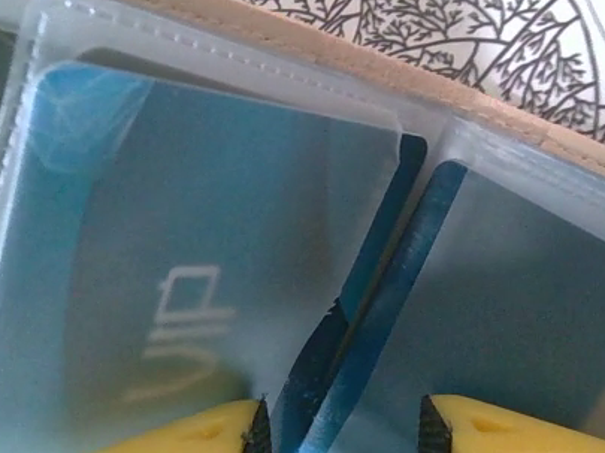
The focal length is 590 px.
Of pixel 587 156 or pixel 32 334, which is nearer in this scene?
pixel 32 334

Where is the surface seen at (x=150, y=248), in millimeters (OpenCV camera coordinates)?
(-17, 2, 67)

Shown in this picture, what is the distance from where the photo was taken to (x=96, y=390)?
72 millimetres

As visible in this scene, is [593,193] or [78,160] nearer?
[78,160]

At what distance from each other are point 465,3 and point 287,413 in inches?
2.91

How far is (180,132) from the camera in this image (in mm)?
62

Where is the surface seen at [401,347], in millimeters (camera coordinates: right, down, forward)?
(16, 19, 92)

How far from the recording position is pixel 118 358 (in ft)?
0.235

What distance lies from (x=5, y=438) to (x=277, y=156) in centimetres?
4.4

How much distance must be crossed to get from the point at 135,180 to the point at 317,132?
26 millimetres

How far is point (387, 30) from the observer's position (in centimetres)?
9.9

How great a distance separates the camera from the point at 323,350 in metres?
0.098

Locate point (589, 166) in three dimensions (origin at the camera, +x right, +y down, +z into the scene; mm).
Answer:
(41, -9, 81)

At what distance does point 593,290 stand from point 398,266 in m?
0.028

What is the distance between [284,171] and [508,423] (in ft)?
0.148

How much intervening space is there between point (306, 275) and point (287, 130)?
2.5cm

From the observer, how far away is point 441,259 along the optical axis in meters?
0.088

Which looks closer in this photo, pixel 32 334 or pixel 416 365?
pixel 32 334

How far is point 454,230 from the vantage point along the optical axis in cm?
8.7

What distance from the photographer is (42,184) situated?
0.056 metres

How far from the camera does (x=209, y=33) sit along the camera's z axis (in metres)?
0.060
